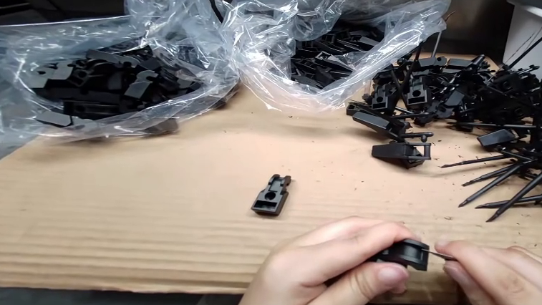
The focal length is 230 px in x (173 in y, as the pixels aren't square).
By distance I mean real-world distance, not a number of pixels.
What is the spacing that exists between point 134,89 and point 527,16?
1.735 feet

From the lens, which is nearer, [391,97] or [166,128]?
[391,97]

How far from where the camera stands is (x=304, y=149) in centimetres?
23.4

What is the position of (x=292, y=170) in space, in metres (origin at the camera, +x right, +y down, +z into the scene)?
(0.020, 0.022, 0.220)

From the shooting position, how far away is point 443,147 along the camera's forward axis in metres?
0.194

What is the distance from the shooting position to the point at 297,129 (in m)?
0.254

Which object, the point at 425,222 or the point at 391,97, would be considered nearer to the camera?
the point at 425,222

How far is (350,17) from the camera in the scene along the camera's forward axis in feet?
1.125

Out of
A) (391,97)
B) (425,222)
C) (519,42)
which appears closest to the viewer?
(425,222)

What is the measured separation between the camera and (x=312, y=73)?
308 millimetres

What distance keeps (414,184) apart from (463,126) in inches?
4.55

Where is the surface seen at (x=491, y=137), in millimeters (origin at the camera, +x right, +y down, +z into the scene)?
(209, -14, 166)

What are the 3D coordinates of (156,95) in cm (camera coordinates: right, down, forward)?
(-11.2, -8.0, 28.4)

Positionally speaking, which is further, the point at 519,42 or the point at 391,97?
the point at 519,42

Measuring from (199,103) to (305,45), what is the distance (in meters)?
0.220

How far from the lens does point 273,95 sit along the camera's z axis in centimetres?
22.4

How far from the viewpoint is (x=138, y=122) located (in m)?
0.263

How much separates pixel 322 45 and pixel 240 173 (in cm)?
27.4

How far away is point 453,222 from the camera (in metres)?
0.153

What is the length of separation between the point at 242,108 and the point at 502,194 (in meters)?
0.296

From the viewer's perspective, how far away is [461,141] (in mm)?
193

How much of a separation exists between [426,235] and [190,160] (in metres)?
0.220

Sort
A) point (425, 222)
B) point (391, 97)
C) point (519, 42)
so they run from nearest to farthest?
point (425, 222) → point (391, 97) → point (519, 42)
